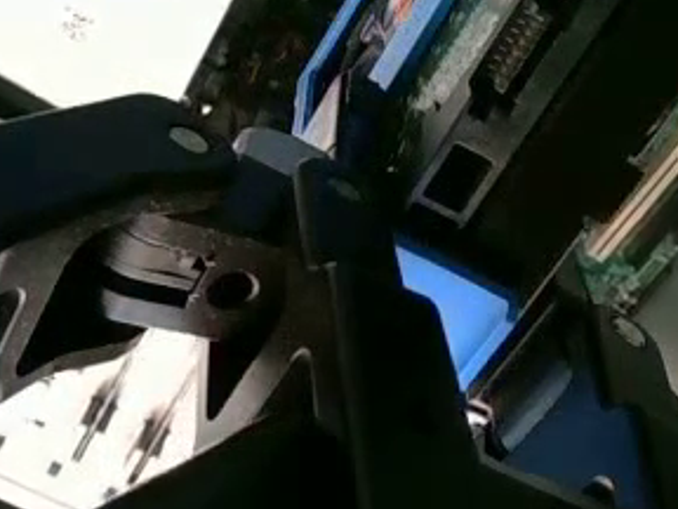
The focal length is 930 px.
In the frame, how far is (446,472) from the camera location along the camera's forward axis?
81mm

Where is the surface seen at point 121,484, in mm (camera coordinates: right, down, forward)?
(-141, 149, 613)

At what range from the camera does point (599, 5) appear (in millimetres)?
116

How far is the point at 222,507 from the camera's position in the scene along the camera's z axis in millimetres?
75

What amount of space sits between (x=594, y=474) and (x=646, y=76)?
0.170 feet

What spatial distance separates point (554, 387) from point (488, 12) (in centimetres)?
5.3

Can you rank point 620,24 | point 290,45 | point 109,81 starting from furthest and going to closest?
point 290,45, point 109,81, point 620,24

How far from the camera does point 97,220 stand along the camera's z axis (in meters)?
0.10

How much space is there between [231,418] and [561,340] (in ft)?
0.17

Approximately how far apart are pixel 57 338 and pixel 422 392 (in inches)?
1.64

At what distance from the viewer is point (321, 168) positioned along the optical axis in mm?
122

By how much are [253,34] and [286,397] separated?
14.37 inches

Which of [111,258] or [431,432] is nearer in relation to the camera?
[431,432]

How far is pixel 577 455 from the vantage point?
109mm

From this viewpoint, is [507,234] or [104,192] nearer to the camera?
[104,192]

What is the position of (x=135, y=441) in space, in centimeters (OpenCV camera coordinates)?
(-12.6, 11.6, 58.5)

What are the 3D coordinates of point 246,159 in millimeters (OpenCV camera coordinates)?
(-12, -12, 122)

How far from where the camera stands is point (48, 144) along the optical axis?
100 mm

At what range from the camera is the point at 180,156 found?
0.11 metres

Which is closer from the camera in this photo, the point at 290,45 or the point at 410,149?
the point at 410,149

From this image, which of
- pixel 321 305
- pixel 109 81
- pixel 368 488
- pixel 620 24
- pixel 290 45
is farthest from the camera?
pixel 290 45

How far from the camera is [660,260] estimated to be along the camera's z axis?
0.48 m

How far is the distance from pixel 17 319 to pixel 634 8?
0.267ft
